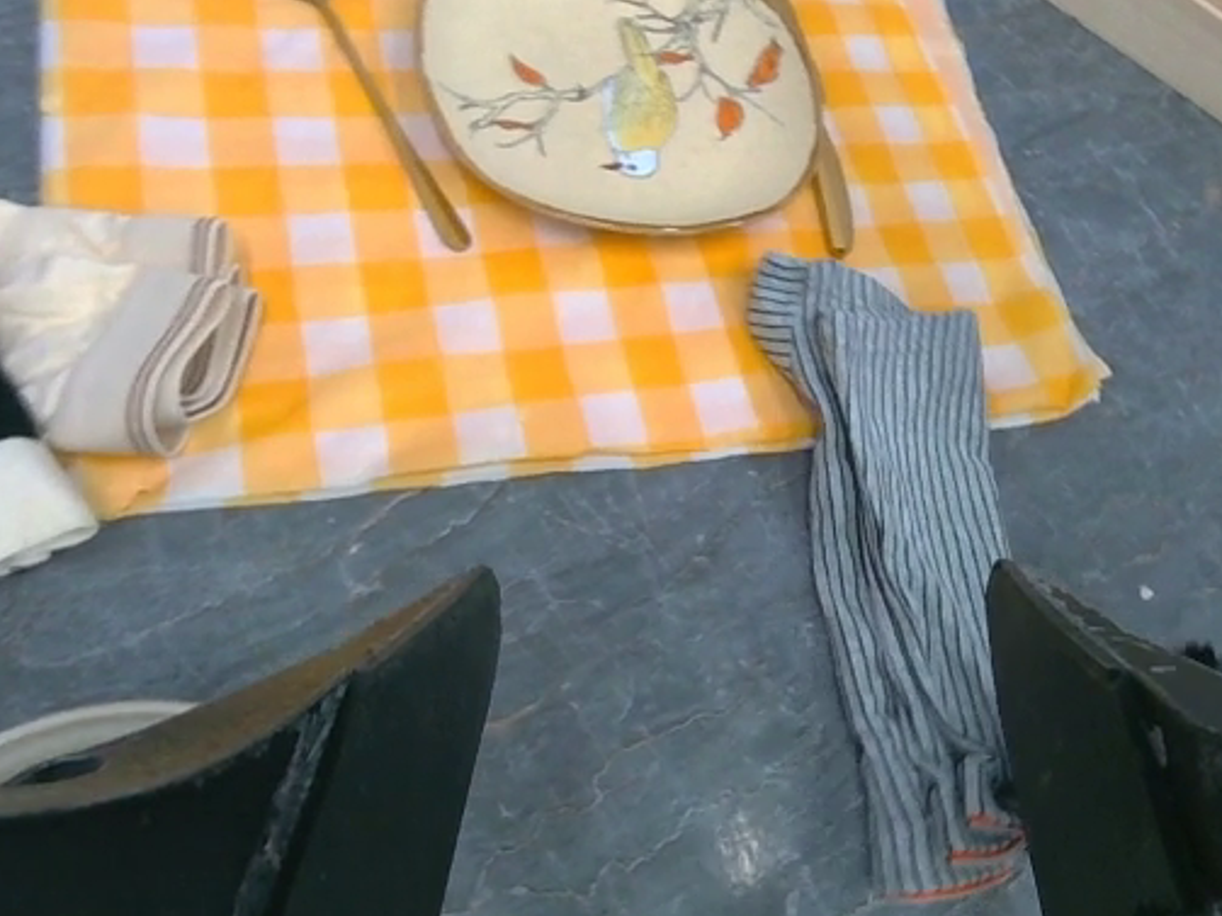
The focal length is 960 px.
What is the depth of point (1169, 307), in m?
0.537
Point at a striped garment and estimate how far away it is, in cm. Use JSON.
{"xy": [902, 492], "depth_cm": 40.2}
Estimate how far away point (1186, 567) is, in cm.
46.5
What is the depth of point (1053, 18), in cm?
61.8
